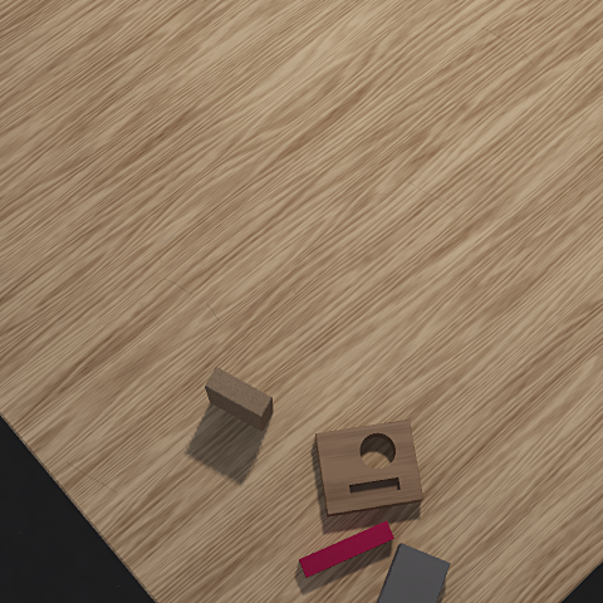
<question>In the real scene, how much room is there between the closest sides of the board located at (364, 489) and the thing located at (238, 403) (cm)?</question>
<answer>3.9 centimeters</answer>
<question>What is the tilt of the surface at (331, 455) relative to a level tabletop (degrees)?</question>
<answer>0 deg</answer>
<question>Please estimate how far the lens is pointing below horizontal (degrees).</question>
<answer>74 deg</answer>
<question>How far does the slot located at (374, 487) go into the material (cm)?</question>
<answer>0.9 centimeters</answer>
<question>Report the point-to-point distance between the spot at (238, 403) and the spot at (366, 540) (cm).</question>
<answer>14.9 centimeters</answer>
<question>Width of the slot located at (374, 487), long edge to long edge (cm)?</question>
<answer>1.0 centimeters</answer>
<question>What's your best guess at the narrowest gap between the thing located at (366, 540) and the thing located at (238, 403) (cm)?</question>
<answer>10.6 centimeters</answer>
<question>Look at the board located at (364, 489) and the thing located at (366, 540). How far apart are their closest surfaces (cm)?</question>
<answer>1.1 centimeters</answer>
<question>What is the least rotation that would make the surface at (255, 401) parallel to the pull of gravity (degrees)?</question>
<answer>90 deg</answer>
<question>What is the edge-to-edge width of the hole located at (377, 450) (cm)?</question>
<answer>2.9 centimeters</answer>
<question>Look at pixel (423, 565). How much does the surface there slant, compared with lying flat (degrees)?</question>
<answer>0 deg</answer>
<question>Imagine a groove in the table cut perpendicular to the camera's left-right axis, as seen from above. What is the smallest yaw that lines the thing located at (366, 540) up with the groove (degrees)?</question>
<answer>64 deg</answer>
